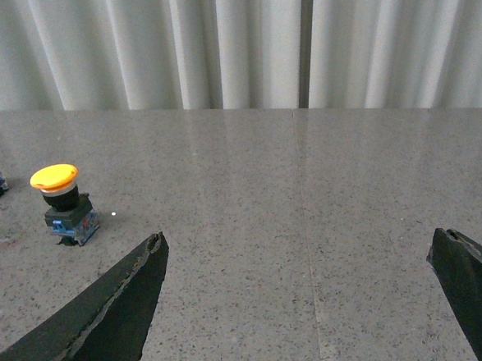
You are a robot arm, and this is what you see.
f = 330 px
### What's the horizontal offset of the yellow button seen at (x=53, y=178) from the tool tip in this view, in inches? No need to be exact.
8 in left.

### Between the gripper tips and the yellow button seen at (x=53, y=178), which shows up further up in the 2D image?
The yellow button seen at (x=53, y=178).

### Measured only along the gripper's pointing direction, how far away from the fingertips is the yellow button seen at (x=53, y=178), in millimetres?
Approx. 177 mm.

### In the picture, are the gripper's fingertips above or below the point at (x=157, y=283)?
Above.

